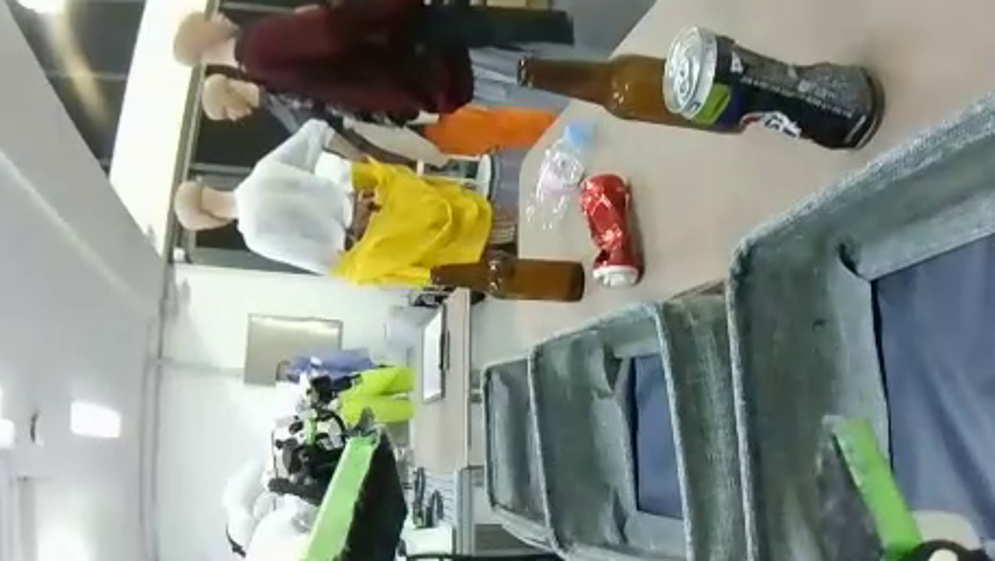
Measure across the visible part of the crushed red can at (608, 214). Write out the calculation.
Real span ≈ 12.5 cm
Edges: (601, 174), (621, 285)
Span in pixels = √((621 − 601)² + (285 − 174)²) = 113 px
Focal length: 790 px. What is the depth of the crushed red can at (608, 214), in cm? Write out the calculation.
Depth = focal length × real span ÷ span in pixels = 790 × 12.5 ÷ 113 = 87.4 cm
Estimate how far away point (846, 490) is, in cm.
12.1
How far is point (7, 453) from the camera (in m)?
2.57
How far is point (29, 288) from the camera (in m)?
2.93
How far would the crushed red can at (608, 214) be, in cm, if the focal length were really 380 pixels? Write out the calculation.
Depth = focal length × real span ÷ span in pixels = 380 × 12.5 ÷ 113 = 42.0 cm
